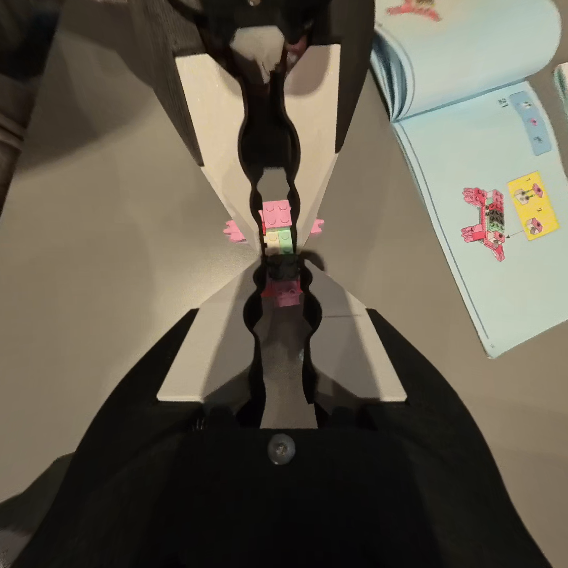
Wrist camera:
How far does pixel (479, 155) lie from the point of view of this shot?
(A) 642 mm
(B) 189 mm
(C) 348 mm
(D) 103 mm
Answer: (B) 189 mm
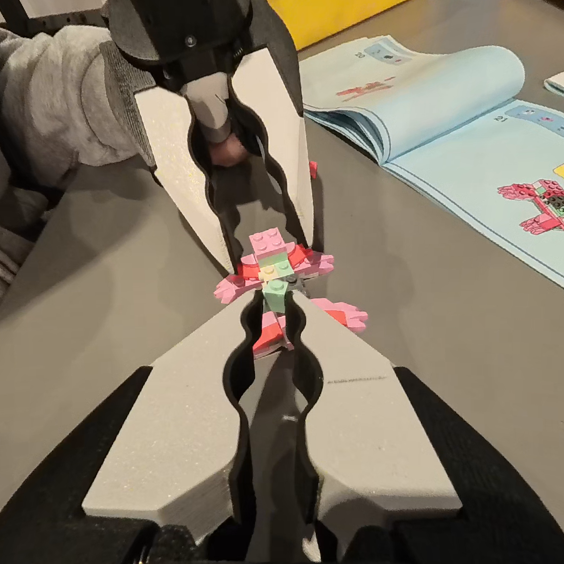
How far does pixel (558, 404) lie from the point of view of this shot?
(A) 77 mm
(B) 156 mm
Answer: (B) 156 mm
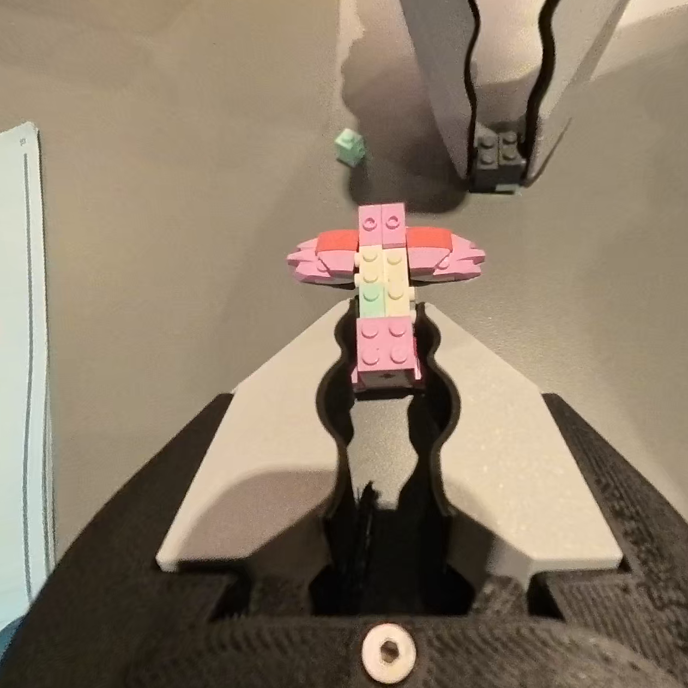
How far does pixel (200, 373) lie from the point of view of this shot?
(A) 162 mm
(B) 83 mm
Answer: (A) 162 mm
